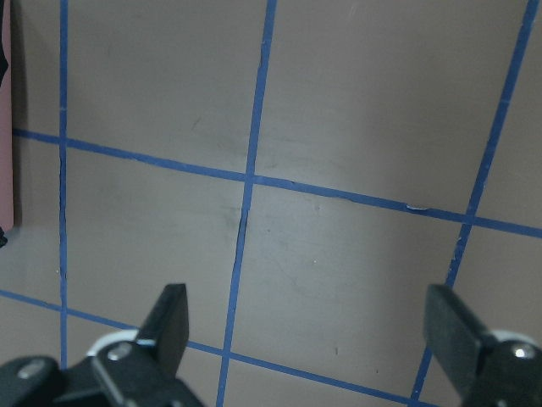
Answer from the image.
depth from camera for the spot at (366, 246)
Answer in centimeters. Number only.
43.6
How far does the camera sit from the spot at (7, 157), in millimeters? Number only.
474
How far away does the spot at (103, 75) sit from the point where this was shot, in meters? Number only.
0.449
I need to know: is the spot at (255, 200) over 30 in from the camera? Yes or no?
No.
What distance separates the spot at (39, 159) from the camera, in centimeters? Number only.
48.5
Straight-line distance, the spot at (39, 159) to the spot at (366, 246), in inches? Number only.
16.1
